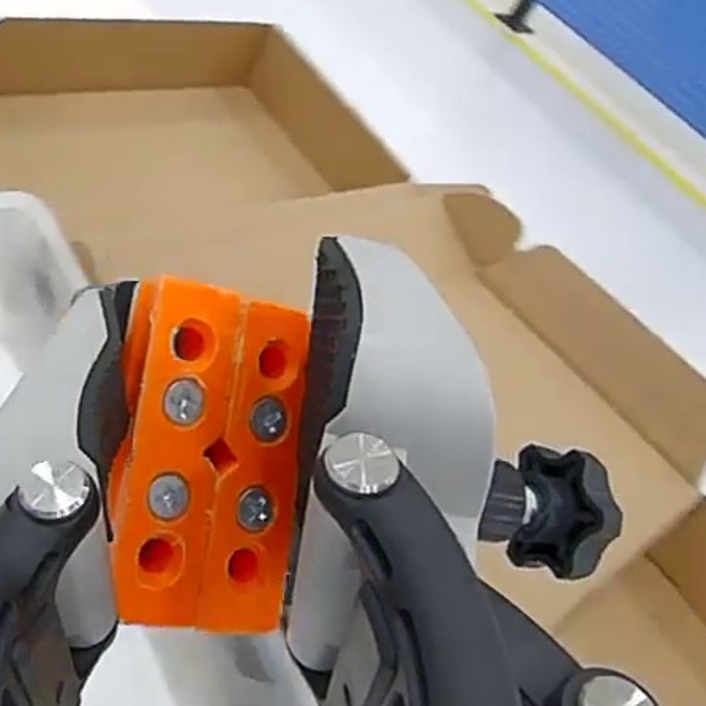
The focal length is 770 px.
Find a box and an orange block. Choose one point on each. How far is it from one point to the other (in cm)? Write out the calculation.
Box: at (127, 120), depth ≈ 61.3 cm
Orange block: at (202, 503), depth ≈ 11.8 cm
Gap across the image ≈ 19.4 cm
Depth gap = 61.3 - 11.8 = 49.5 cm
Total distance = sqrt(gap across the image^2 + depth gap^2) = sqrt(19.4^2 + 49.5^2) = 53.2 cm
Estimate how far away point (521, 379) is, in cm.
48.6
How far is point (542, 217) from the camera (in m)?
2.01
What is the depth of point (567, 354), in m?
0.51
